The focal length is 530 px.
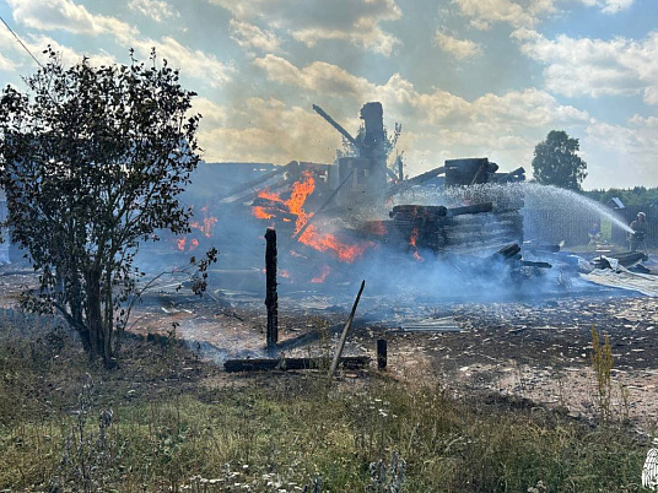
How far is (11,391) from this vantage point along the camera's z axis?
643cm

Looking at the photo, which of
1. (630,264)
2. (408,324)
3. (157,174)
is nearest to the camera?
(157,174)

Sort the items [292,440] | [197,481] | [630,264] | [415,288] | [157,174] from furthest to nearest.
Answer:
1. [630,264]
2. [415,288]
3. [157,174]
4. [292,440]
5. [197,481]

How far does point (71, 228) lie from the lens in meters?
7.62

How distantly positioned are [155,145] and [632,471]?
6770 millimetres

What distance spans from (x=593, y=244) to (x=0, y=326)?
2998cm

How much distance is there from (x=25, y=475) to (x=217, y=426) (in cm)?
176

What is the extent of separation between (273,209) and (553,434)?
15925 mm

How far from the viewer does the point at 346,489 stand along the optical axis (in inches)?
157

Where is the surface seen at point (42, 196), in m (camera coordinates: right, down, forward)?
(-4.01, -0.69, 7.39)

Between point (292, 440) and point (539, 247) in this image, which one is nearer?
point (292, 440)

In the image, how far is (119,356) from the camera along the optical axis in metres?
8.43

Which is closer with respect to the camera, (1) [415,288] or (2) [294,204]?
(1) [415,288]

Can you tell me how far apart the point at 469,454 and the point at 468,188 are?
15.5 m

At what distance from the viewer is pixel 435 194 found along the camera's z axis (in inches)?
807

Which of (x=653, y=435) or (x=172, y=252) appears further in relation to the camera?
(x=172, y=252)

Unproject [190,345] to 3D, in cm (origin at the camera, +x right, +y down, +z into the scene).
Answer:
(-248, 178, 952)

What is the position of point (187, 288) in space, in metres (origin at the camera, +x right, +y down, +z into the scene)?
(-4.32, 1.29, 16.12)

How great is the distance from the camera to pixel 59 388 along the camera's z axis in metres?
6.82

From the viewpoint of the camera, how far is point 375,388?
6.64 meters

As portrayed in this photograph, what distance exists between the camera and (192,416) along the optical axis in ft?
18.5

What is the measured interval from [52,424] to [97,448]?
1.52 m

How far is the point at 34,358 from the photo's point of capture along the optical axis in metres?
7.78
